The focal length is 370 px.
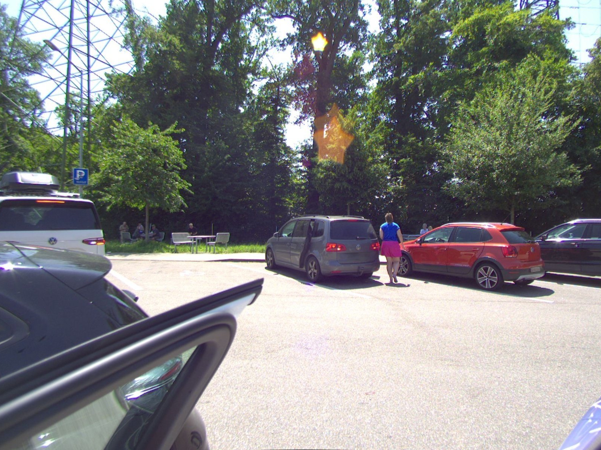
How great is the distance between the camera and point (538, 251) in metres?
8.02

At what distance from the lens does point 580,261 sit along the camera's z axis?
8.85 meters

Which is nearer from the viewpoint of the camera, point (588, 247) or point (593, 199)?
point (588, 247)

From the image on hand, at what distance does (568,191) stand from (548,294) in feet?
50.9

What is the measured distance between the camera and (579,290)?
25.8 feet

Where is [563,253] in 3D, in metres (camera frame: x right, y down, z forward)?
(7.13, 0.69, 9.13)

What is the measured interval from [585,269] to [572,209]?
12.6 metres

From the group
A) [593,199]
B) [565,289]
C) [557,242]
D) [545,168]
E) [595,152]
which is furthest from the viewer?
[593,199]

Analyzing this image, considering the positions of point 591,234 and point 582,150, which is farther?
point 582,150

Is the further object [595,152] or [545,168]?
[595,152]

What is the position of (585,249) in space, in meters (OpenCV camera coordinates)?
(7.44, 0.59, 8.83)

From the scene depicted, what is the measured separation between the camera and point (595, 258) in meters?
8.63

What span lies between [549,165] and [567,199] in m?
5.80

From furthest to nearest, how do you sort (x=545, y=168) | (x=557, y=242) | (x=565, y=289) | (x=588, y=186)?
(x=588, y=186)
(x=545, y=168)
(x=557, y=242)
(x=565, y=289)

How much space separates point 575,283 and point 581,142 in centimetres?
1640

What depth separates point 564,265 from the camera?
917cm

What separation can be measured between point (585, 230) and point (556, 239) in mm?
659

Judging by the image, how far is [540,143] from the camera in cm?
1524

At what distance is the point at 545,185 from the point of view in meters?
16.4

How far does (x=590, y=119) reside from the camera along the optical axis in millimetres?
19766

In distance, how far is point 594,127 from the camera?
75.5 ft

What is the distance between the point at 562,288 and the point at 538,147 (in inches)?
376

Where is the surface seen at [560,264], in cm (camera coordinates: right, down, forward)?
(711, 97, 924)
